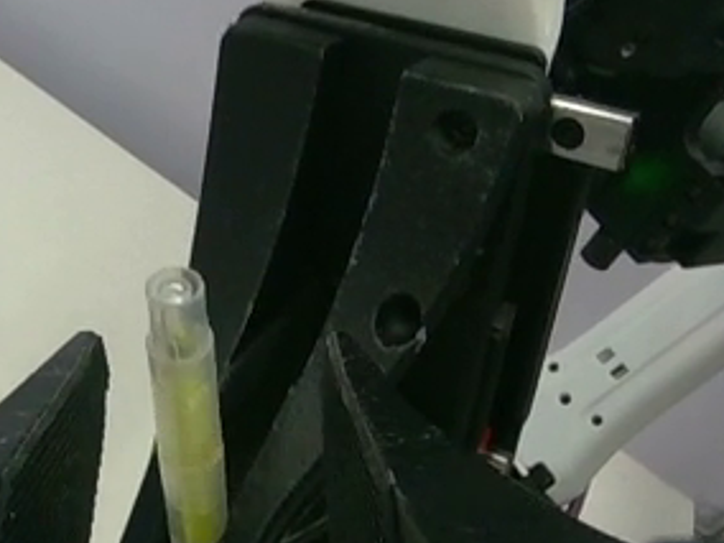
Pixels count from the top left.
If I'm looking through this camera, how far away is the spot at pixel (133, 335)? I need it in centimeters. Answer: About 67cm from the camera.
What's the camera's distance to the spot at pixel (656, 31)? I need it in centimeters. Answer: The depth is 24cm.
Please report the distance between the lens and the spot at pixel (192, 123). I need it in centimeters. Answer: 84cm, roughly.
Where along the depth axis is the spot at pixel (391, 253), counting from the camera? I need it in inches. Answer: It's 7in away.
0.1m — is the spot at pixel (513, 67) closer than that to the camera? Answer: No.
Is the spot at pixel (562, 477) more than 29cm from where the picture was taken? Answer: Yes.
